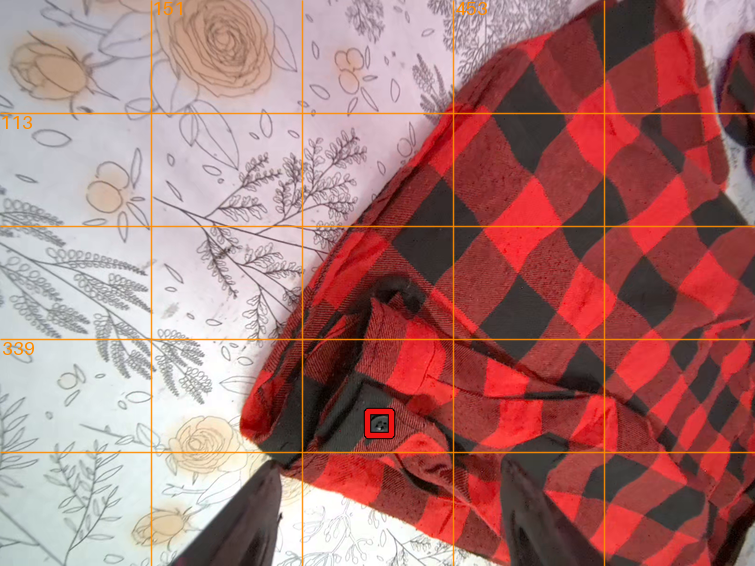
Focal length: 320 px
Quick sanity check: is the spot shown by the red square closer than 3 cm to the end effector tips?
No.

